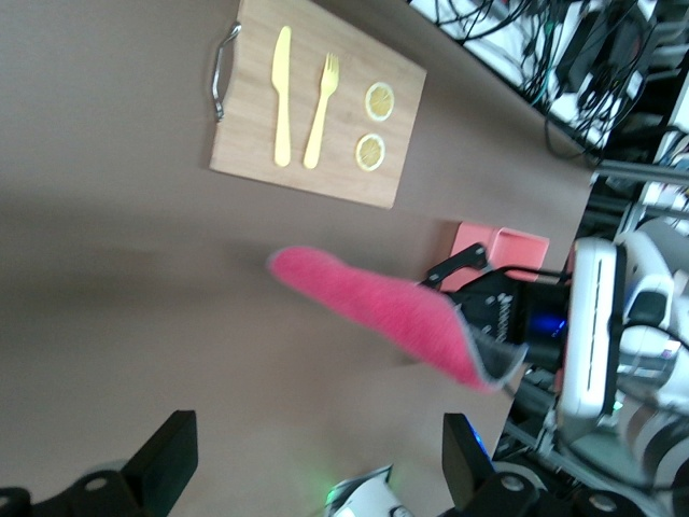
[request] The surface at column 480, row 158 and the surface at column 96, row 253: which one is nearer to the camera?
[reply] The closer one is the surface at column 96, row 253.
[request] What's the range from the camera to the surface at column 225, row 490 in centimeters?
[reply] About 73.5 cm.
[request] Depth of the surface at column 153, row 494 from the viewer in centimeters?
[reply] Roughly 11.7 cm.
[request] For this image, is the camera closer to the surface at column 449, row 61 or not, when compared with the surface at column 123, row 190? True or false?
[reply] false
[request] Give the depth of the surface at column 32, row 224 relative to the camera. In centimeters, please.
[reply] Around 44.4 cm.
